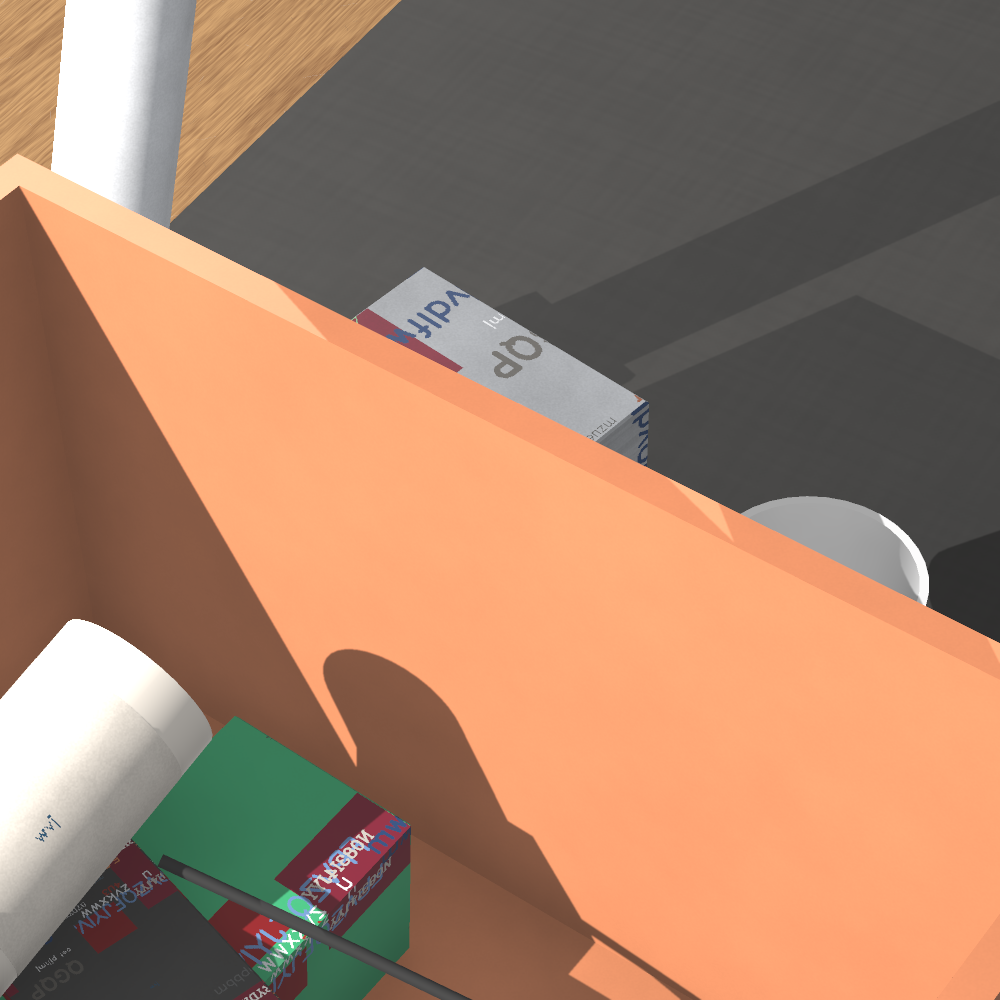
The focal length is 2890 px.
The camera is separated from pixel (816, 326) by 45.7 in.
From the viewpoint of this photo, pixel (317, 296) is 46.4 in away.
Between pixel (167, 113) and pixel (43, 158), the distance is 63.1 in.
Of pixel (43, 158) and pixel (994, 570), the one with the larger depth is pixel (43, 158).
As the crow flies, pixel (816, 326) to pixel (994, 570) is 5.7 in.
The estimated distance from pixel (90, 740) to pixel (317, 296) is 14.9 in.
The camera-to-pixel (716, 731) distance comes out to 32.9 in.
